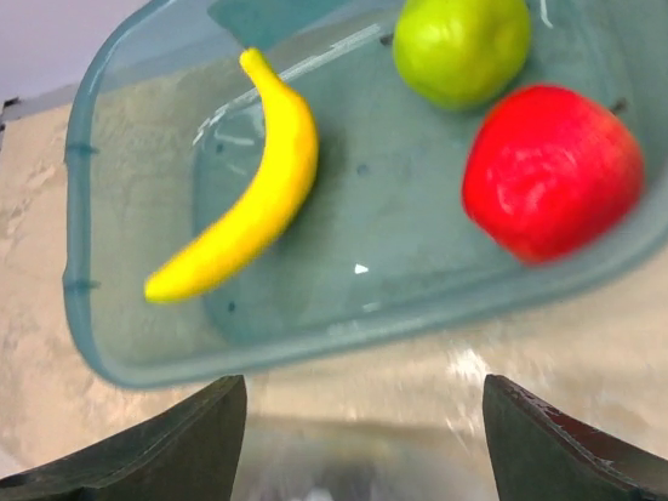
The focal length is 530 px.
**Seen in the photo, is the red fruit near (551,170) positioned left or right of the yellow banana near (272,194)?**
Right.

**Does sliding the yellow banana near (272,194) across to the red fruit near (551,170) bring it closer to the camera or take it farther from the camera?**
Closer.

